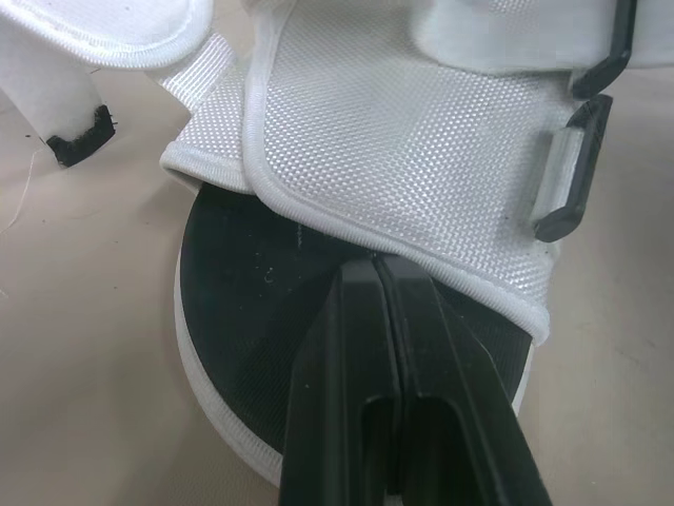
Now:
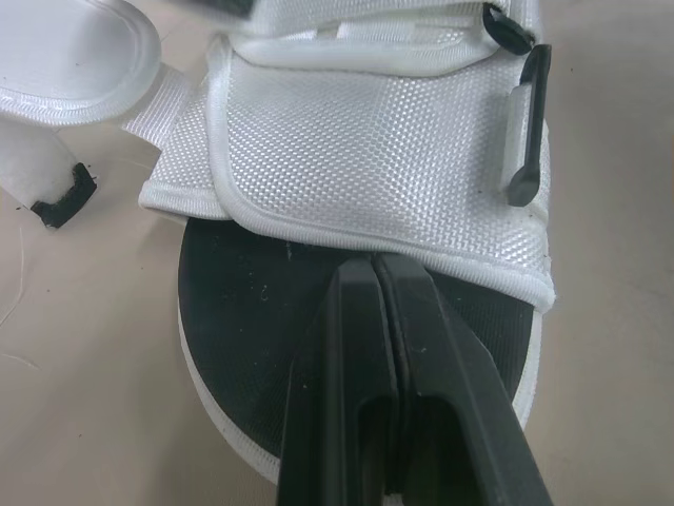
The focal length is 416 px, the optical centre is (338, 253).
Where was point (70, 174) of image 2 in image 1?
[92, 114]
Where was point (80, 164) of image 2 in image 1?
[104, 107]
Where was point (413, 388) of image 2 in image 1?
on the gripper
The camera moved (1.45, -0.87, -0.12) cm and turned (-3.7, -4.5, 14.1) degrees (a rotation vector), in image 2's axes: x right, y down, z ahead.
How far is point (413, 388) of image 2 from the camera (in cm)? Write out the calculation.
Same point in image 1: it moves with the camera, so can't triangulate
Estimated depth ≈ 5.6 cm
